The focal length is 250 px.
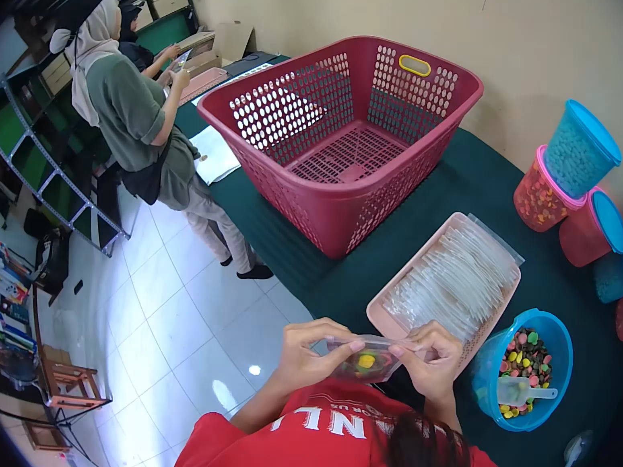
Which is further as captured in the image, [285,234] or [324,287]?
[285,234]

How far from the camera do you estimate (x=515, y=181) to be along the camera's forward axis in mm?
579

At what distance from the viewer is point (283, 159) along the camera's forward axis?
2.269ft

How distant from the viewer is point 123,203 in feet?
5.802

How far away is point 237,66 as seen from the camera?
117.0cm

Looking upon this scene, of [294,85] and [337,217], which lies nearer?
[337,217]

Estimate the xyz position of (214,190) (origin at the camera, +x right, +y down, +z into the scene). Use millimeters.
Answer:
(-299, -129, 710)

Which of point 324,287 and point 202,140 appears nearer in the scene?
point 324,287

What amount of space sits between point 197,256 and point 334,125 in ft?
4.071

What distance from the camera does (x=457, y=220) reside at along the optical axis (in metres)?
0.463

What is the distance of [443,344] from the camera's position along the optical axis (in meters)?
0.212

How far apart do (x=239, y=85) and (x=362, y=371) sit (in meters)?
0.592

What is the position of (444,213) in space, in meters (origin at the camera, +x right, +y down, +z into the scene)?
(0.309, -0.044, 0.516)

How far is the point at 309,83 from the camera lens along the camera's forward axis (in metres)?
0.581

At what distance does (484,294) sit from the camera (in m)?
0.401

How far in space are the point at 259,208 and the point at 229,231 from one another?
57.1cm

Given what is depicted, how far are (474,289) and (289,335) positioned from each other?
390mm

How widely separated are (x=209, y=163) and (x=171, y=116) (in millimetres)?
220

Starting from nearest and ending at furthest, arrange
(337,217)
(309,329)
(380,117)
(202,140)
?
(309,329)
(337,217)
(380,117)
(202,140)

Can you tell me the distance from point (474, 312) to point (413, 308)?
13.5 cm

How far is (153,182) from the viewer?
27.14 inches

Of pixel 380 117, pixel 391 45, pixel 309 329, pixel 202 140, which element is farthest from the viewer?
pixel 202 140

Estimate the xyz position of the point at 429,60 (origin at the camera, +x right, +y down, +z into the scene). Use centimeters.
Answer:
(30.6, -45.2, 47.2)
